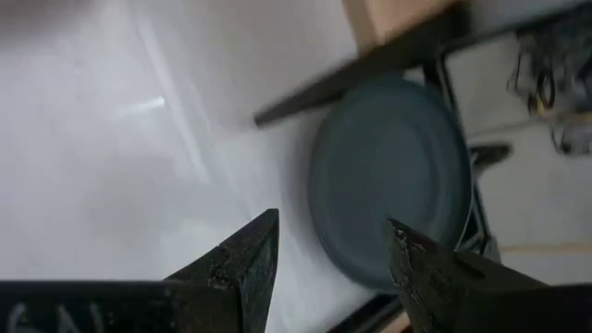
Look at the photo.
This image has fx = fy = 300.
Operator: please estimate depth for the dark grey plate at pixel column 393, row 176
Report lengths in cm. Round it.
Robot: Looks like 29 centimetres.
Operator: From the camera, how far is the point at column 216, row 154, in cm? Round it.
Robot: It's about 22 centimetres away.
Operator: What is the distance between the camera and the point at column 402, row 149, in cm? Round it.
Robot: About 30 centimetres from the camera.
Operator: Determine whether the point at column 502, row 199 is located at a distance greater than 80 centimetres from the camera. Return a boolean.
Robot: true
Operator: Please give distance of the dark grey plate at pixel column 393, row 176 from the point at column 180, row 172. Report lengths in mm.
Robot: That's roughly 195 millimetres.
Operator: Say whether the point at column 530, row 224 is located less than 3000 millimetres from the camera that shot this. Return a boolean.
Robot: true
